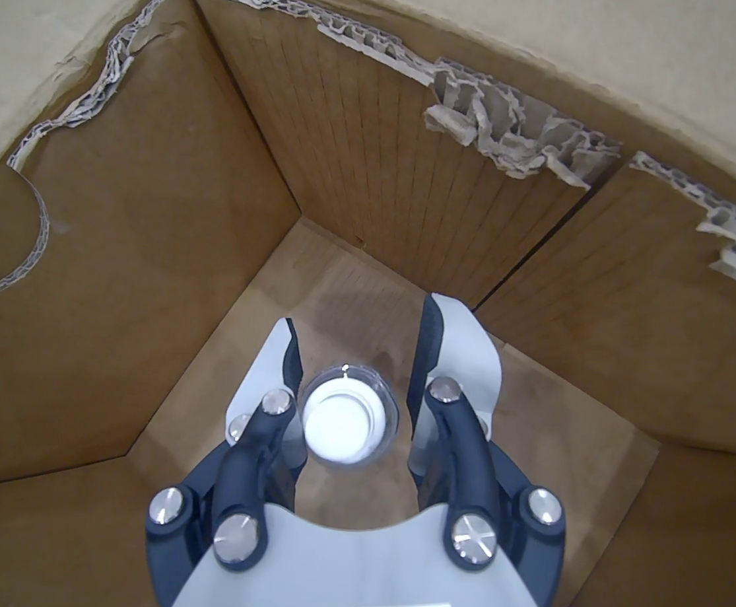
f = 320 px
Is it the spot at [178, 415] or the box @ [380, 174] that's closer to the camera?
the box @ [380, 174]

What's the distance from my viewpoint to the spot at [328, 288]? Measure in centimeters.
roughly 23.0 centimeters

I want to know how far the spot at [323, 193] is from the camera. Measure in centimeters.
roughly 18.7 centimeters

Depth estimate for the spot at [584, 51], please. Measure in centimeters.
roughly 7.0 centimeters

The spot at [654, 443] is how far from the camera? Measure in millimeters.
roughly 182 millimeters

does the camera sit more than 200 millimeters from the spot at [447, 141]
no

